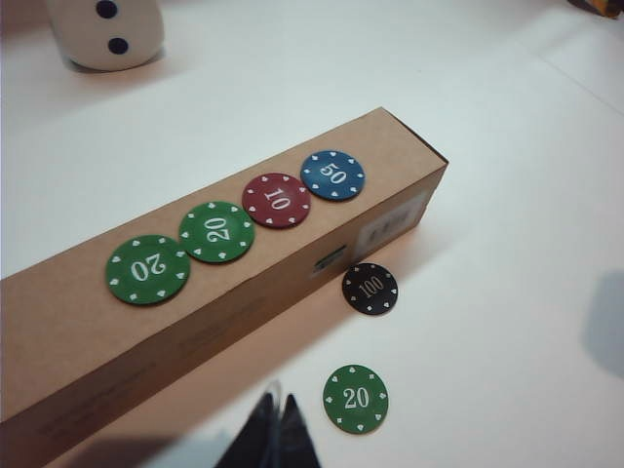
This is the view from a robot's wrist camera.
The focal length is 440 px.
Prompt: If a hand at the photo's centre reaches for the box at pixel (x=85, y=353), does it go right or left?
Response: left

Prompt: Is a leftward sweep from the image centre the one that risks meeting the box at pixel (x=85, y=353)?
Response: yes

